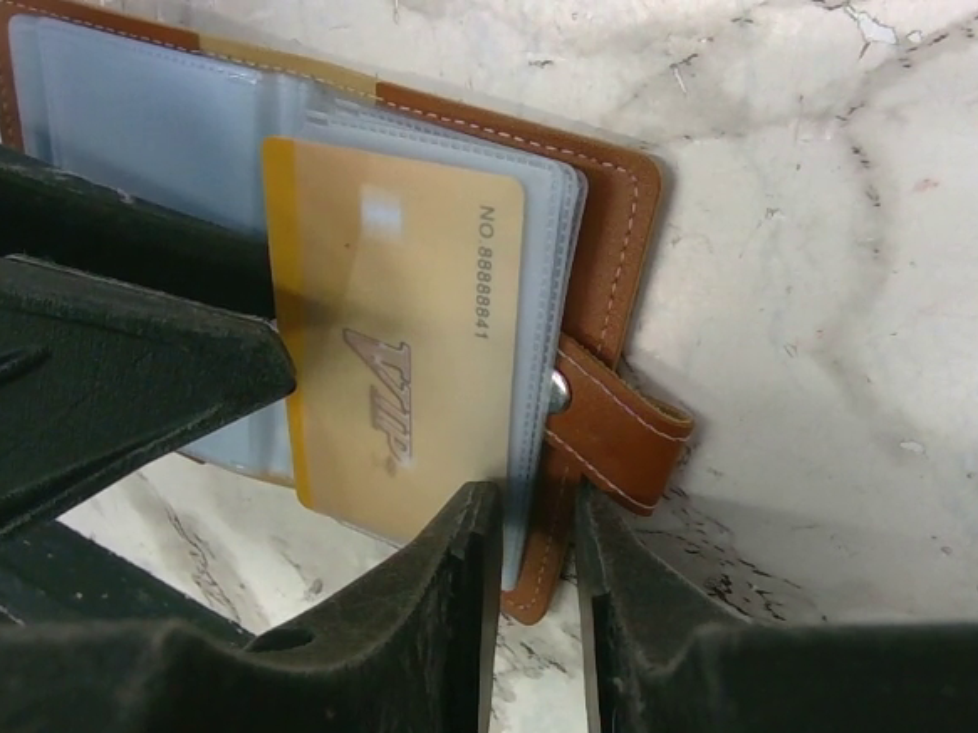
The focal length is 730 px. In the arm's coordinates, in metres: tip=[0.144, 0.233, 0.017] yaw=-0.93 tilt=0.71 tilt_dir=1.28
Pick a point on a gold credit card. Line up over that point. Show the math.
Gold credit card: pixel (393, 230)
Going straight down, the gripper lands at: (540, 497)
Error right in the picture ≈ -0.022 m
Error up in the picture ≈ 0.054 m
Picture right, in the arm's axes = (cos(yaw), sin(yaw)) = (cos(-0.93), sin(-0.93)) = (0.598, -0.802)
Picture up, in the arm's axes = (-sin(yaw), cos(yaw)) = (0.802, 0.598)
Move = error right × picture right + error up × picture up = -0.022 × (0.598, -0.802) + 0.054 × (0.802, 0.598) = (0.030, 0.050) m
New position = tip + move = (0.144, 0.233) + (0.030, 0.050) = (0.174, 0.283) m
Distance to move = √(0.030² + 0.050²) = 0.058 m
Lined up before the move (within 0.02 m)? 0.058 ≥ 0.02, so no
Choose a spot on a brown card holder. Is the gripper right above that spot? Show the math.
Brown card holder: pixel (619, 435)
Going straight down, the gripper lands at: (540, 497)
Error right in the picture ≈ 0.019 m
Error up in the picture ≈ 0.017 m
Picture right, in the arm's axes = (cos(yaw), sin(yaw)) = (cos(-0.93), sin(-0.93)) = (0.598, -0.802)
Picture up, in the arm's axes = (-sin(yaw), cos(yaw)) = (0.802, 0.598)
Move = error right × picture right + error up × picture up = 0.019 × (0.598, -0.802) + 0.017 × (0.802, 0.598) = (0.025, -0.005) m
New position = tip + move = (0.144, 0.233) + (0.025, -0.005) = (0.169, 0.228) m
Distance to move = √(0.025² + (-0.005)²) = 0.025 m
Lined up (within 0.02 m)? 0.025 ≥ 0.02, so no
